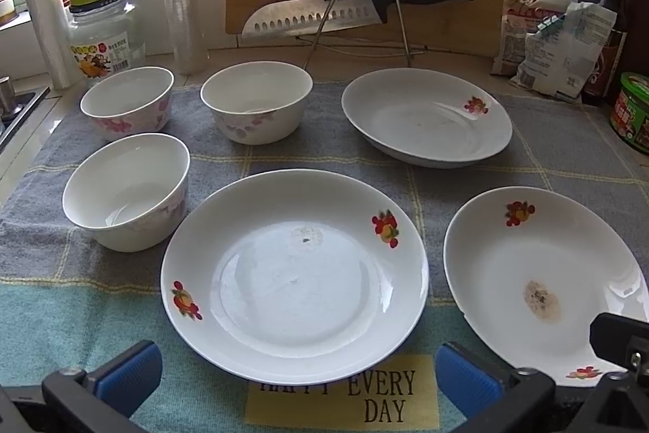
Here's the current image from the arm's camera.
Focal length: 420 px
Q: After spinning the image half a turn, is the bowl at (127, 192) on the left-hand side?
A: no
Q: If the green-lidded jar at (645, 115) were knocked straight sideways toward the farther of the photo's left and right edges, which edge would it head for, left or right?
A: left
